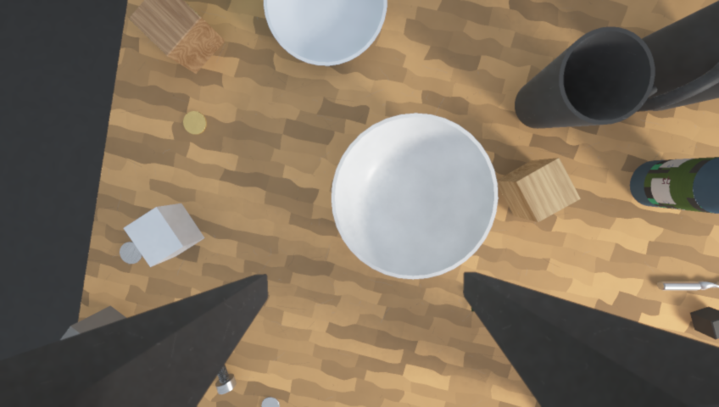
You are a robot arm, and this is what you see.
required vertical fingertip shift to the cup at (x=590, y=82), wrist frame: 13.6 centimeters up
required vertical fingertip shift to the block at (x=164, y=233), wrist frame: 0.3 centimeters up
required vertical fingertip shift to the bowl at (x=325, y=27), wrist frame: 19.9 centimeters up
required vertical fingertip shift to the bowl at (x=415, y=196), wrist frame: 3.6 centimeters up
